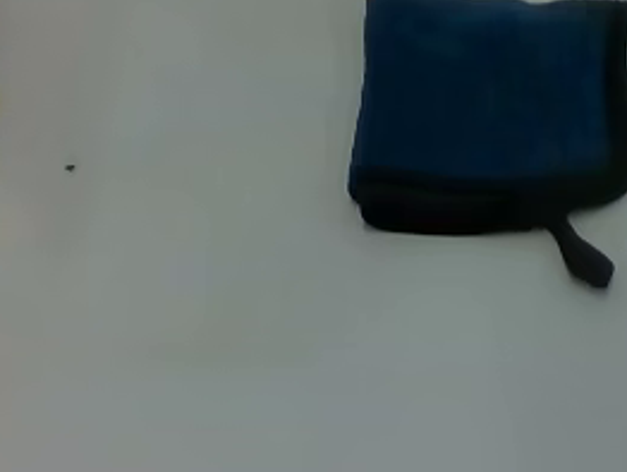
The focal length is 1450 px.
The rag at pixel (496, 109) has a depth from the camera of 58.2 centimetres.
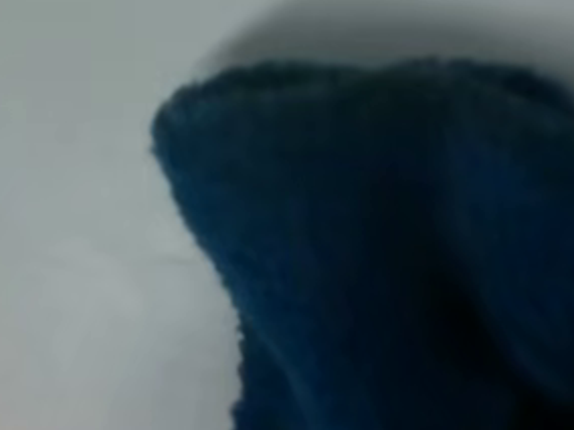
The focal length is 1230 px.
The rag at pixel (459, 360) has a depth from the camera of 12.2 centimetres.
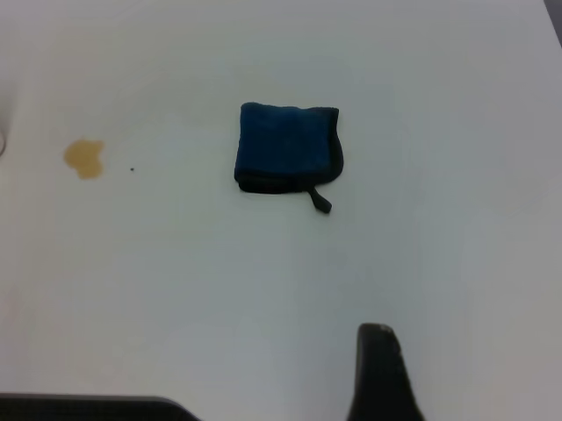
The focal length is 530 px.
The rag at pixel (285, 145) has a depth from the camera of 58.6 centimetres.
